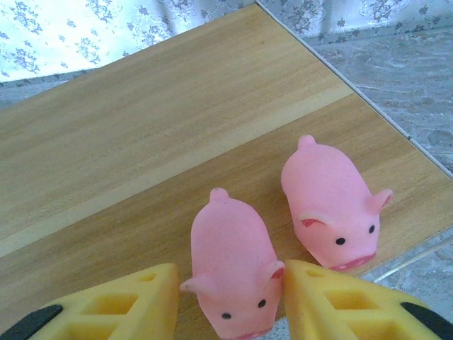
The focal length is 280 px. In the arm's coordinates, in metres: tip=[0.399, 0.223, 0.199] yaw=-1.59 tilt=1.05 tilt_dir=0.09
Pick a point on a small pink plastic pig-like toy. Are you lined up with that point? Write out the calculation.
Small pink plastic pig-like toy: pixel (235, 281)
Where the gripper would land if it went straight down: (230, 274)
Offset right in the image ~ 0.003 m
Offset up in the image ~ -0.004 m
Image right, in the arm's axes = (cos(yaw), sin(yaw)) = (cos(-1.59), sin(-1.59)) = (-0.019, -1.000)
Image up, in the arm's axes = (-sin(yaw), cos(yaw)) = (1.000, -0.019)
Move = offset right * image right + offset up * image up = 0.003 * (-0.019, -1.000) + (-0.004) * (1.000, -0.019) = (-0.004, -0.003) m
Goal = tip + move = (0.399, 0.223) + (-0.004, -0.003) = (0.395, 0.220) m
Distance to move = sqrt((-0.004)**2 + (-0.003)**2) = 0.005 m
Lined up (within 0.02 m)? 0.005 < 0.02, so yes
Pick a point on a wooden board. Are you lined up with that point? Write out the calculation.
Wooden board: pixel (115, 155)
Where the gripper would land if it went straight down: (230, 274)
Offset right in the image ~ -0.066 m
Offset up in the image ~ 0.071 m
Image right, in the arm's axes = (cos(yaw), sin(yaw)) = (cos(-1.59), sin(-1.59)) = (-0.019, -1.000)
Image up, in the arm's axes = (-sin(yaw), cos(yaw)) = (1.000, -0.019)
Move = offset right * image right + offset up * image up = -0.066 * (-0.019, -1.000) + 0.071 * (1.000, -0.019) = (0.072, 0.065) m
Goal = tip + move = (0.399, 0.223) + (0.072, 0.065) = (0.471, 0.288) m
Distance to move = sqrt(0.072**2 + 0.065**2) = 0.097 m
Lined up (within 0.02 m)? 0.097 >= 0.02, so no
